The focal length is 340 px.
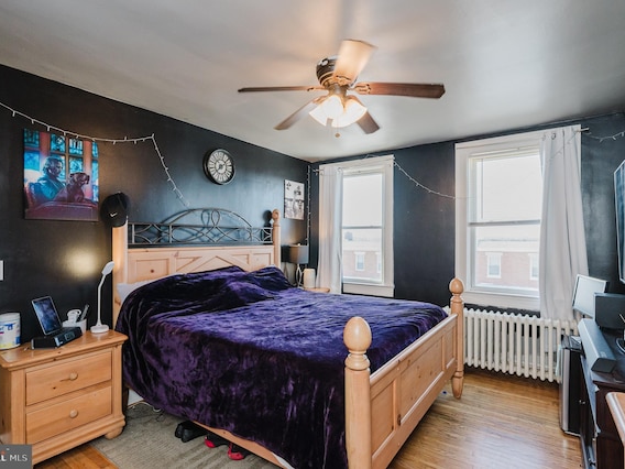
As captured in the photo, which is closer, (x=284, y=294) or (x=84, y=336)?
(x=84, y=336)

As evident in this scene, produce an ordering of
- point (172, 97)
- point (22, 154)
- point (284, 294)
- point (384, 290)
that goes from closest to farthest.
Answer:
point (22, 154) → point (172, 97) → point (284, 294) → point (384, 290)

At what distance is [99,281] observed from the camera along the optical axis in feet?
9.02

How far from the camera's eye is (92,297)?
2705mm

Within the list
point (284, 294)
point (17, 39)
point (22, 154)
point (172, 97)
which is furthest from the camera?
point (284, 294)

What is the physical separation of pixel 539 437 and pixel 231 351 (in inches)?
87.9

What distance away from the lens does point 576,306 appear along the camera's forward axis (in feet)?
9.65

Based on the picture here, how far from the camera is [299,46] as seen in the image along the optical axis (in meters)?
2.02

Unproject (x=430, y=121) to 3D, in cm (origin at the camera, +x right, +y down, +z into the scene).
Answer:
(114, -109, 333)

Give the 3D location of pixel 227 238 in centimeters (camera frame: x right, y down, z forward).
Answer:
(-96, 4, 385)

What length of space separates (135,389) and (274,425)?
4.31 ft

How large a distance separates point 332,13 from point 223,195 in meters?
2.47

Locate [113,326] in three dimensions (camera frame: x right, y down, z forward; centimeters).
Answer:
(-162, 75, 278)

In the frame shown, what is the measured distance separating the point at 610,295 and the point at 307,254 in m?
3.09

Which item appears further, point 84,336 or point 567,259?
point 567,259

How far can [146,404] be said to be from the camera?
2.86 m

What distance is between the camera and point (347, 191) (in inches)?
190

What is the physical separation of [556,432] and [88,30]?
398 centimetres

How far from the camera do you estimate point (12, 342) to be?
215cm

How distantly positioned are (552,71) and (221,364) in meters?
2.86

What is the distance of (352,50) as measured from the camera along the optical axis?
1.61m

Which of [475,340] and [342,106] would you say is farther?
[475,340]

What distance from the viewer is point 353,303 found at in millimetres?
3134
